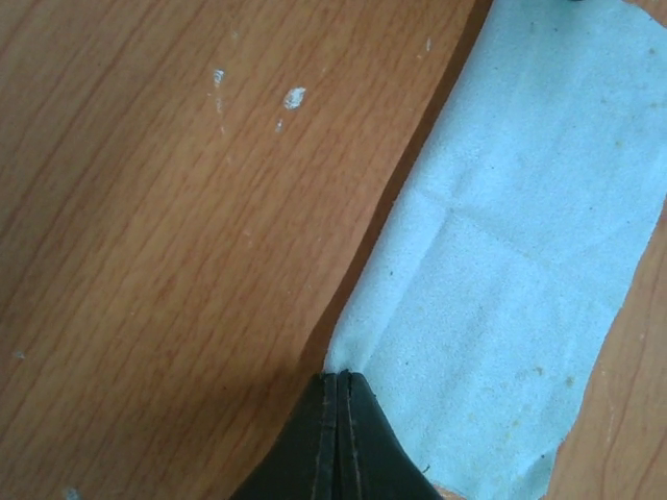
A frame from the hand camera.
I want to know how far the point at 586,140 is from the camera. Answer in millimeters.
106 millimetres
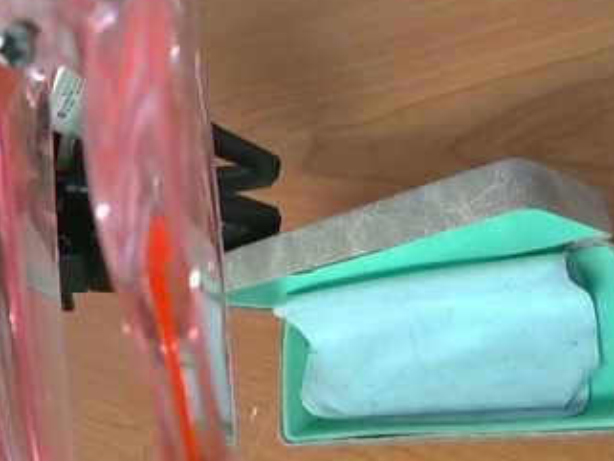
I want to know how far the point at 526,358 is from the camera. Answer in millimeters.
292 millimetres
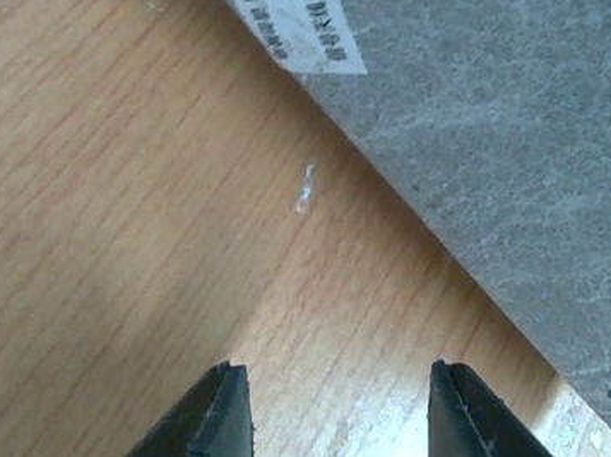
I want to know how far the point at 349,195 is from the camera. Answer in millimeters.
133 millimetres
